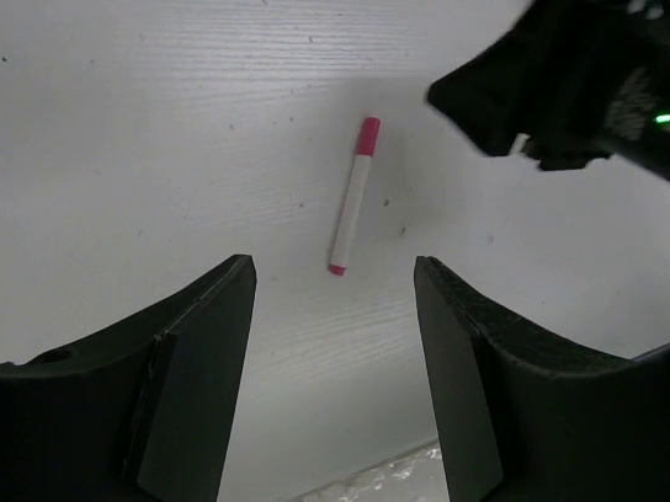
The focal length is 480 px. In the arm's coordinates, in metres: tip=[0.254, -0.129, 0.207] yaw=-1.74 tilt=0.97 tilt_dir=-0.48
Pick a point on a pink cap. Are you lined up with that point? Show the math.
Pink cap: at (368, 133)
Spot straight below the gripper: (228, 242)
Offset right in the picture ≈ 0.106 m
Offset up in the picture ≈ 0.081 m
Picture right, in the arm's axes = (cos(yaw), sin(yaw)) = (cos(-1.74), sin(-1.74)) = (-0.168, -0.986)
Picture up, in the arm's axes = (-sin(yaw), cos(yaw)) = (0.986, -0.168)
Move = offset right * picture right + offset up * picture up = 0.106 * (-0.168, -0.986) + 0.081 * (0.986, -0.168) = (0.062, -0.118) m
Target = tip + move = (0.254, -0.129) + (0.062, -0.118) = (0.316, -0.247) m
Length of the move = sqrt(0.062^2 + (-0.118)^2) = 0.133 m
Lined up (within 0.02 m)? 0.133 >= 0.02, so no
